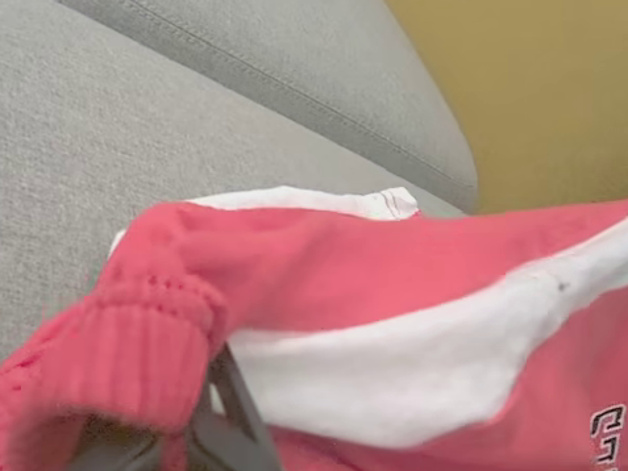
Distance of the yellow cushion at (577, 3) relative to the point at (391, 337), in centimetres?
81.7
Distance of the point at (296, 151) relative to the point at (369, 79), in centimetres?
32.3
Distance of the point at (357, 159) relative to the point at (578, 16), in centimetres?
51.4
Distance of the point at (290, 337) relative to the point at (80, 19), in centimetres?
25.7
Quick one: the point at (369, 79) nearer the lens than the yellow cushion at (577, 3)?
Yes
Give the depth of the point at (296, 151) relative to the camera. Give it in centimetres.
36.6
